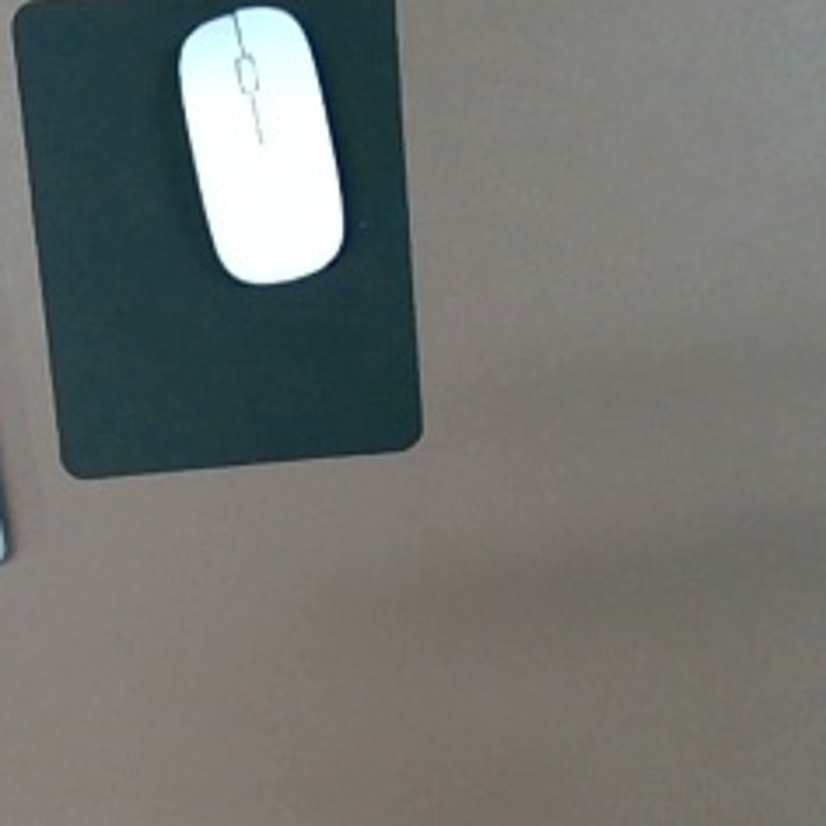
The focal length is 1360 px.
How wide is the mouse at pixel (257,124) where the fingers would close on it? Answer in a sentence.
From the image, the width of the mouse at pixel (257,124) is estimated at 0.059 m.
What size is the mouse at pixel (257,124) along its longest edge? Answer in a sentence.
Physically, the mouse at pixel (257,124) is about 0.113 m in length.
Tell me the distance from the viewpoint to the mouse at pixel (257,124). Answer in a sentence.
Relative to the camera, the mouse at pixel (257,124) sits at a depth of 0.570 m.
